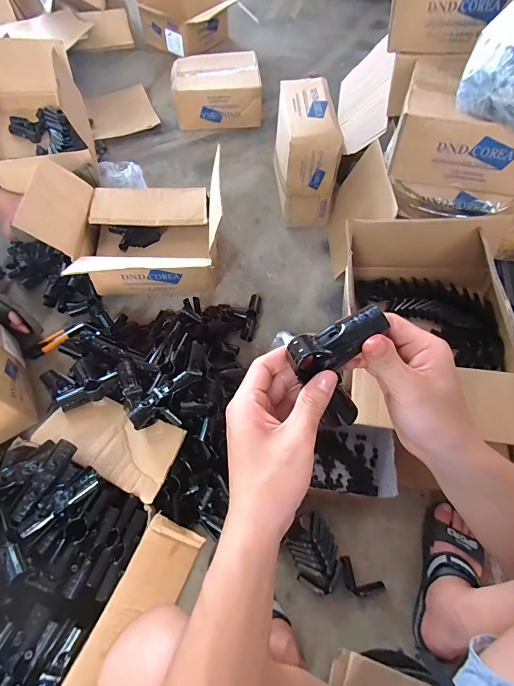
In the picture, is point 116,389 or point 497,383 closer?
point 497,383

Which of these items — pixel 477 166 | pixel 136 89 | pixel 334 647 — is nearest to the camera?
pixel 334 647

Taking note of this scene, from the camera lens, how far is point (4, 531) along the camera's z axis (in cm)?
55.3

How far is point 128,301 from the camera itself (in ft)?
3.233

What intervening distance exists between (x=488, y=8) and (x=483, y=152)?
0.350 metres

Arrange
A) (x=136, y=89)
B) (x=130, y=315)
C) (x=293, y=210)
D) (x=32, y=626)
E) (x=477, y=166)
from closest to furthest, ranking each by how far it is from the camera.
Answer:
(x=32, y=626)
(x=477, y=166)
(x=130, y=315)
(x=293, y=210)
(x=136, y=89)

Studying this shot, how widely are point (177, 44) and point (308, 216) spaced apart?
1326 millimetres

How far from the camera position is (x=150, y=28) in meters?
1.700

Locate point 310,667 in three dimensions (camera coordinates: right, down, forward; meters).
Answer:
(0.094, 0.567, 0.598)

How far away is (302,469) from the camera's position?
23.8 centimetres

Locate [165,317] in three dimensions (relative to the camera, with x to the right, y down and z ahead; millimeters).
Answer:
(-236, -67, 886)

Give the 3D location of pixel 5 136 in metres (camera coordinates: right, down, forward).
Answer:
(-0.784, -0.644, 1.068)

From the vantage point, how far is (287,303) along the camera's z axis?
0.971 metres

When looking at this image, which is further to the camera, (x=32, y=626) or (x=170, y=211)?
(x=170, y=211)

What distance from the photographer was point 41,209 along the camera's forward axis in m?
0.796

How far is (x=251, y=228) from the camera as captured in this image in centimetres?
111.1

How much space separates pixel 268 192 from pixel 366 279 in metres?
0.569

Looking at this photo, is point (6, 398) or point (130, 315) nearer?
point (6, 398)

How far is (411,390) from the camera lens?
262 millimetres

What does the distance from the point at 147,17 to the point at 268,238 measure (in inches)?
58.31

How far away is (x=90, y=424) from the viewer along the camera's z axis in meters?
0.667

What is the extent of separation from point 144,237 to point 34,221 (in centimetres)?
27.1

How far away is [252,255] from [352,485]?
0.696m
